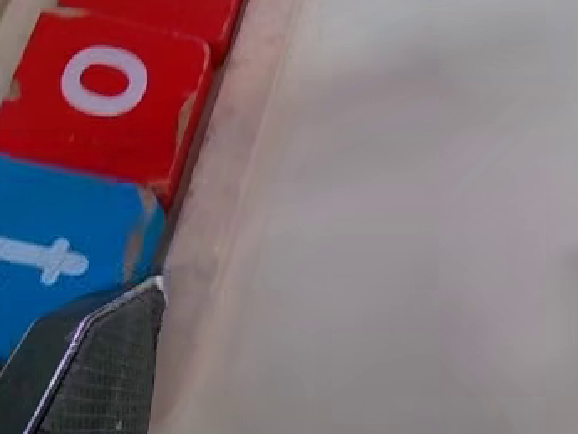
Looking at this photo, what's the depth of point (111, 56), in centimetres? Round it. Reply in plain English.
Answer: The distance between the lens and point (111, 56) is 12 centimeters.
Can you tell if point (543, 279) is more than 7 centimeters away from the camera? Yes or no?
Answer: Yes.
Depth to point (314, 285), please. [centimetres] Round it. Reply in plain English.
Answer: The range from the camera to point (314, 285) is 12 centimeters.
